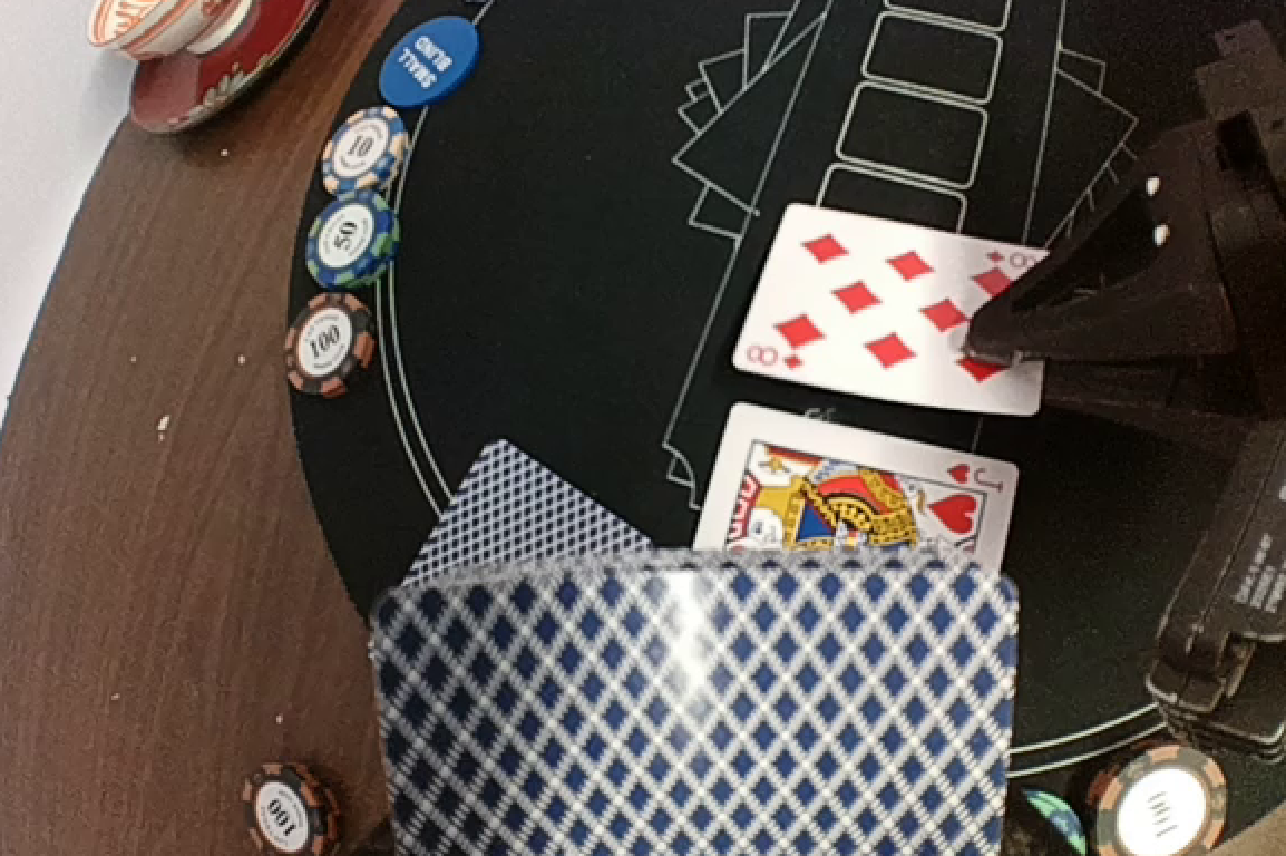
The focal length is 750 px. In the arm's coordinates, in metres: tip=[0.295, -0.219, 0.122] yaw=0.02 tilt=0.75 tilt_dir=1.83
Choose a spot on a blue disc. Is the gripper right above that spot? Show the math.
Blue disc: at (429, 63)
Going straight down, the gripper lands at: (717, 774)
Error right in the picture: about -0.146 m
Error up in the picture: about 0.236 m
Picture right, in the arm's axes = (cos(yaw), sin(yaw)) = (cos(0.02), sin(0.02)) = (1.000, 0.020)
Picture up, in the arm's axes = (-sin(yaw), cos(yaw)) = (-0.020, 1.000)
Move = error right * picture right + error up * picture up = -0.146 * (1.000, 0.020) + 0.236 * (-0.020, 1.000) = (-0.151, 0.233) m
Goal = tip + move = (0.295, -0.219) + (-0.151, 0.233) = (0.144, 0.014) m
Distance to move = sqrt((-0.151)^2 + 0.233^2) = 0.278 m
Lined up (within 0.02 m)? 0.278 >= 0.02, so no
